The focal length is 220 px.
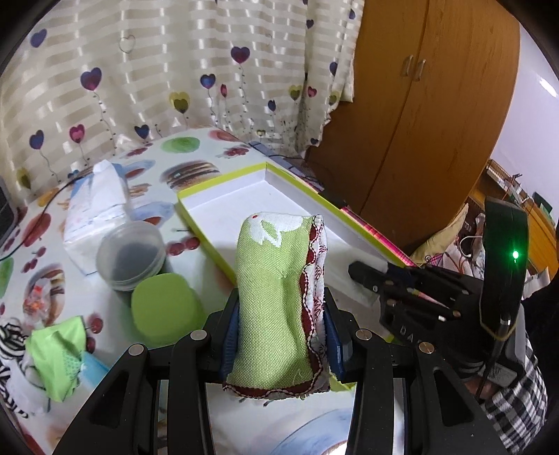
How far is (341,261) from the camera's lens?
0.692ft

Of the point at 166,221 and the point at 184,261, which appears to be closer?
the point at 184,261

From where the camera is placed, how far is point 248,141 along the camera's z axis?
2.510 ft

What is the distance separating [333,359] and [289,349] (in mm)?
21

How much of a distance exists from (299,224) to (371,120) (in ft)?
2.91

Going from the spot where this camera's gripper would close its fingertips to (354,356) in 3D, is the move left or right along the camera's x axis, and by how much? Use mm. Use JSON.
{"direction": "right", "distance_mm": 29}

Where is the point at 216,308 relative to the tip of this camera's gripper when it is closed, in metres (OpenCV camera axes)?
(-0.060, 0.032, 0.062)

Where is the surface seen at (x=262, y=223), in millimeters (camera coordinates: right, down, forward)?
(-10, -9, 132)

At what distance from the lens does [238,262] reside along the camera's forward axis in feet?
0.39

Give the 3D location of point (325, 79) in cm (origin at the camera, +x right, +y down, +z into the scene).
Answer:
(18.7, -62.7, 67.4)

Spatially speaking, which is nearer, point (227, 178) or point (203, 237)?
point (203, 237)

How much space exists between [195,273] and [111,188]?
13.7 cm

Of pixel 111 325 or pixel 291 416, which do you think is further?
pixel 111 325

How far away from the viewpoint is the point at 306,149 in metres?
1.08

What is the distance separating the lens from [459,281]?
0.14 m

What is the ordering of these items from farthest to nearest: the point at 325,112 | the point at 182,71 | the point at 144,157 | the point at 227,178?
the point at 325,112, the point at 182,71, the point at 144,157, the point at 227,178

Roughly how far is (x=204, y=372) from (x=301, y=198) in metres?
0.26

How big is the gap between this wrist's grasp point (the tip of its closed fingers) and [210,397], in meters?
0.11

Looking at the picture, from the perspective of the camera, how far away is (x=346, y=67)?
65.5 centimetres

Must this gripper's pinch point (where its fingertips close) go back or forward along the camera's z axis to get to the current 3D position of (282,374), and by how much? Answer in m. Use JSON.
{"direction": "back", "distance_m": 0.050}

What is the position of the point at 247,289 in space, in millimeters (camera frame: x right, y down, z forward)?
(-16, 26, 105)

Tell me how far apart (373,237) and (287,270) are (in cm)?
16.3

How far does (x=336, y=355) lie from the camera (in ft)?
0.24

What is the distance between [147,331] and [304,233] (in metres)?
0.12

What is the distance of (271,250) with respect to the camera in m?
0.12

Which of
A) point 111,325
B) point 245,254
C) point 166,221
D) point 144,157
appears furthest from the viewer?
point 144,157

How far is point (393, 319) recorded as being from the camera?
0.12 metres
